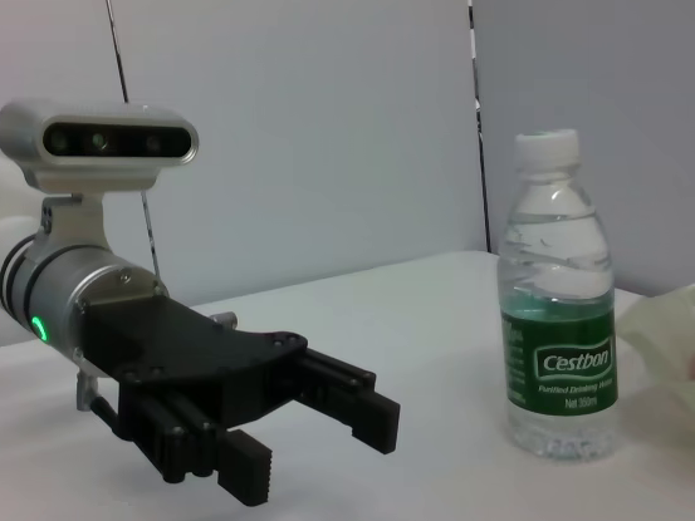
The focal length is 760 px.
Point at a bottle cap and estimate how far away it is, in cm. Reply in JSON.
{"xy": [546, 151], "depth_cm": 38.7}
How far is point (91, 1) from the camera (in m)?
0.744
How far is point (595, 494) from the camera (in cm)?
38.1
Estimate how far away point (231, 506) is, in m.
0.411
